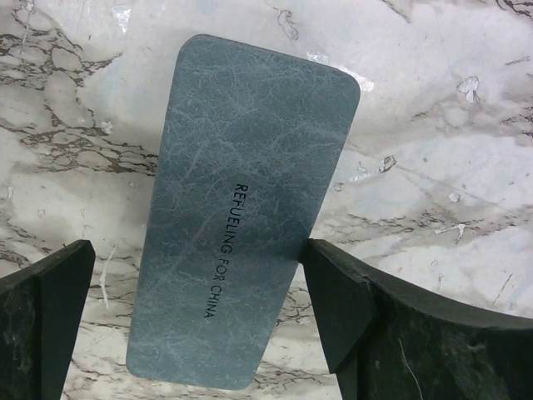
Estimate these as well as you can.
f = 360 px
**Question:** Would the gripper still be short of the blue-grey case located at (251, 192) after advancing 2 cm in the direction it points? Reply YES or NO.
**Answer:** NO.

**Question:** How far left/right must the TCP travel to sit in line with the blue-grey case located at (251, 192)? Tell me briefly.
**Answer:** Close to 2.1 cm to the right.

